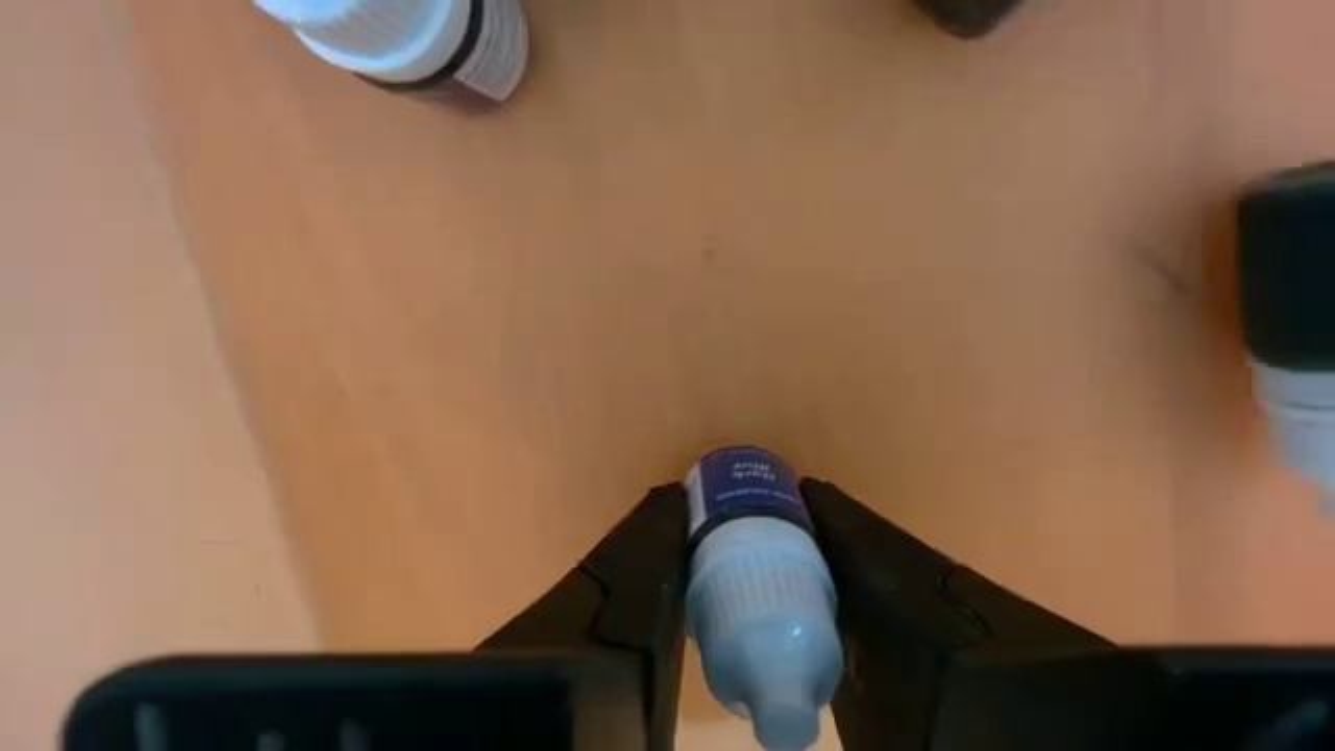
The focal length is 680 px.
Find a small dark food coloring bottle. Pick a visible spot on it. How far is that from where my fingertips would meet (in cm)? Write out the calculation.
Where the fingertips would meet: pixel (735, 500), depth ≈ 11.0 cm
Small dark food coloring bottle: pixel (749, 547), depth ≈ 7.8 cm
Forward = object depth − fingertip depth = 7.8 − 11.0 = -3.2 cm
Right of the fingertips ≈ -0.1 cm
Down from the fingertips ≈ 0.0 cm
Distance = √(forward² + right² + down²) = √((-3.2)² + (-0.1)² + 0.0²) = 3.2 cm
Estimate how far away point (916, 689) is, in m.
0.063
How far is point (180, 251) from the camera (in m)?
0.104
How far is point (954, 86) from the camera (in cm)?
9.3
